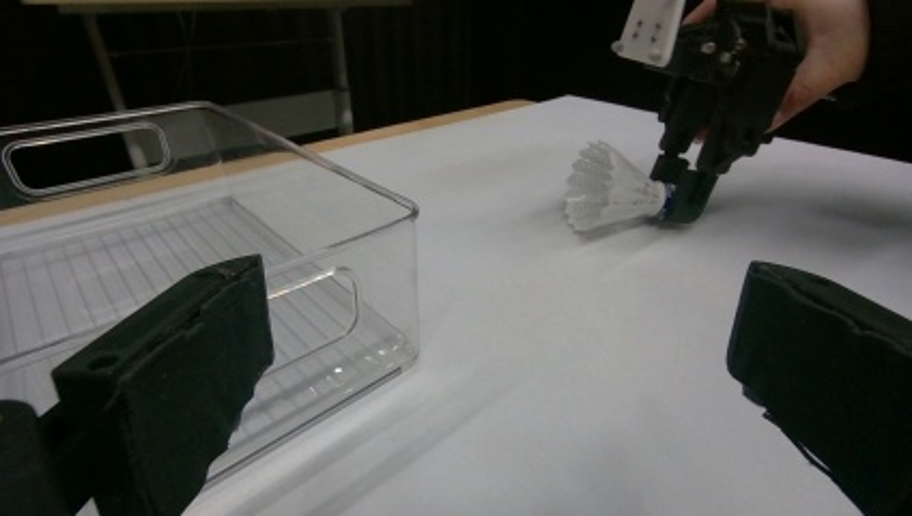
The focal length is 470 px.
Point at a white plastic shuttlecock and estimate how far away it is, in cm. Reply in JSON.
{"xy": [611, 194], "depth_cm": 32.2}
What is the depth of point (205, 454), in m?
0.07
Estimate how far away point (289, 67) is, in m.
1.90
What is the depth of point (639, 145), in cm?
51.4
